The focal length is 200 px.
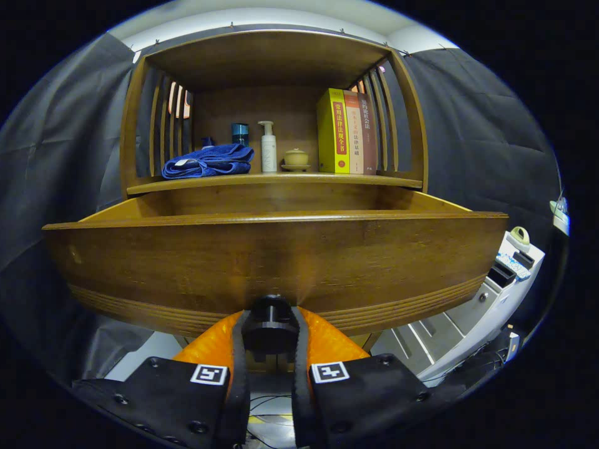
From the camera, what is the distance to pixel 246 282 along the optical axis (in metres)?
0.142

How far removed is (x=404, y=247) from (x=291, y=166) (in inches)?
19.90

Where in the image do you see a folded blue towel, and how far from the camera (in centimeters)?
(208, 161), 37.3 centimeters

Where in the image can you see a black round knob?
(271, 324)

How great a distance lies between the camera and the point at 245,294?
5.72 inches

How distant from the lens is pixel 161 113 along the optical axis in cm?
38.2

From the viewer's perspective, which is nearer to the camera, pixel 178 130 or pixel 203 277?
pixel 203 277

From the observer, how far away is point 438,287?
0.569ft

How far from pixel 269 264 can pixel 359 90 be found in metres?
0.721

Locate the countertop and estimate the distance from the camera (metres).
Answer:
(278,179), 0.308 metres

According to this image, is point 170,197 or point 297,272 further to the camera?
point 170,197

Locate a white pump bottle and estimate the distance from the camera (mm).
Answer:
[268, 147], 609 mm

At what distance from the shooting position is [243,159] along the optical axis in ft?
1.473

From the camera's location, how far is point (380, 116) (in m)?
0.457

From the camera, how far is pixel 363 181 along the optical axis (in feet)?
1.060

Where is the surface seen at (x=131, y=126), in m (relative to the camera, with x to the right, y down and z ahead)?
(-0.326, -0.239, 0.259)

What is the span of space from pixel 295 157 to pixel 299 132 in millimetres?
174

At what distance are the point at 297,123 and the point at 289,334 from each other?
742 mm

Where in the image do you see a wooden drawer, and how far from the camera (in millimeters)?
[272, 262], 139 millimeters

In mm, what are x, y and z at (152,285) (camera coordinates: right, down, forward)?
(-122, 59, 133)

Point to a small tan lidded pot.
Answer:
[296, 158]

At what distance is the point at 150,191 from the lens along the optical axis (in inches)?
11.33

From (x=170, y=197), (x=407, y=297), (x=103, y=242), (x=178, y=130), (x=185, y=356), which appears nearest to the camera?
(x=185, y=356)
